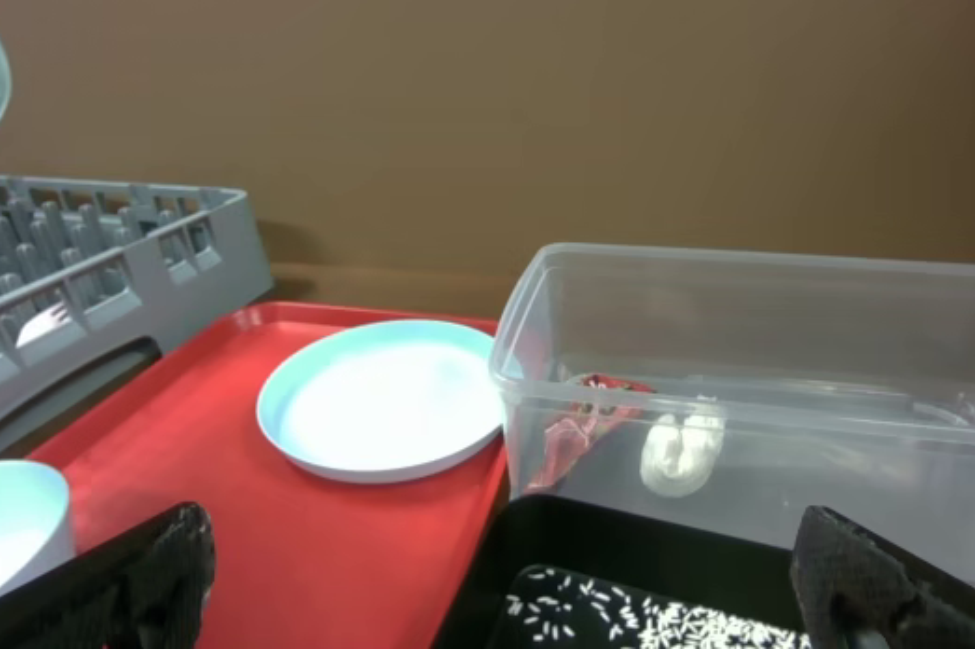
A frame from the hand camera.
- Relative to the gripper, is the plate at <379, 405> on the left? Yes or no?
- yes
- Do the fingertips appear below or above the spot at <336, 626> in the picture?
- above
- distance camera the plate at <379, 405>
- 437 mm
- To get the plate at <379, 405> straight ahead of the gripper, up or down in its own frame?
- down
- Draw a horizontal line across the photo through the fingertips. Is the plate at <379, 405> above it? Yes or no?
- yes
